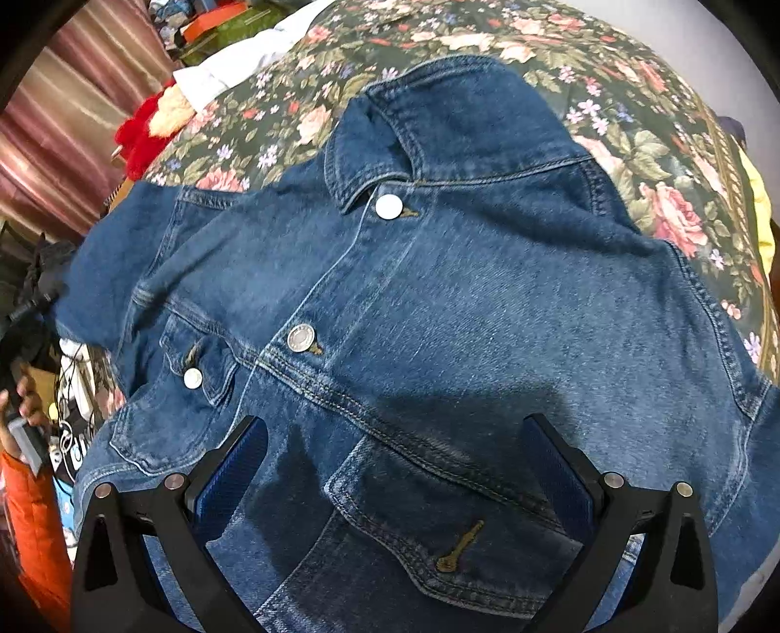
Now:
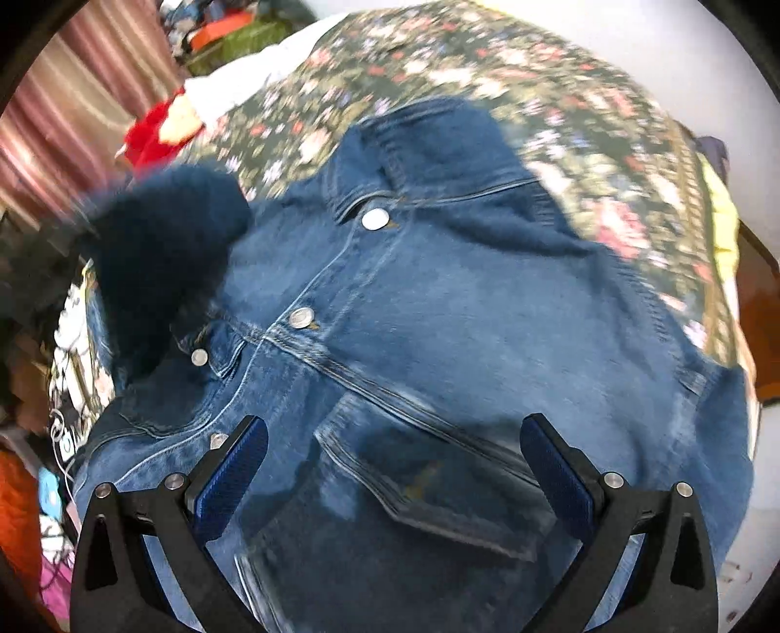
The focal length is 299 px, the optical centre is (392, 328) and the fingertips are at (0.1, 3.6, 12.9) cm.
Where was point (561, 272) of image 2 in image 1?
[621, 275]
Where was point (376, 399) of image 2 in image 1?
[396, 444]
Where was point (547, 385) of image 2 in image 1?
[601, 417]
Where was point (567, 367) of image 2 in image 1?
[626, 394]
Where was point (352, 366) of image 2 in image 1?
[365, 401]
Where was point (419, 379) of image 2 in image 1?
[450, 417]
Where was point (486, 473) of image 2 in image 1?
[533, 535]
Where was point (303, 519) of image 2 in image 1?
[316, 586]
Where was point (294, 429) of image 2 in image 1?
[298, 477]
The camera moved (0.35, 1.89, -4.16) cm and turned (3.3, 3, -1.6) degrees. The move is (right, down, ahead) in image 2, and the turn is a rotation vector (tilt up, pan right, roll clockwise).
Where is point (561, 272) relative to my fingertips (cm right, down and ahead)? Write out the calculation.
In image 1: (621, 275)
Lens distortion: too large to triangulate
Estimated depth ~ 16.9 cm
Right of the camera ~ 10.9 cm
Down from the camera ~ -3.6 cm
From the fingertips = (right, down, depth) - fingertips = (10.9, -3.6, 16.9) - (0.1, 3.6, 12.9) = (10.8, -7.2, 4.0) cm
Between the fingers? no
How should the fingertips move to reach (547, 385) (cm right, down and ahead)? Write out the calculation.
In image 1: (601, 417)
Lens distortion: too large to triangulate
Estimated depth ~ 14.5 cm
Right of the camera ~ 8.4 cm
Down from the camera ~ 3.1 cm
From the fingertips = (right, down, depth) - fingertips = (8.4, 3.1, 14.5) - (0.1, 3.6, 12.9) = (8.3, -0.5, 1.6) cm
Between the fingers? no
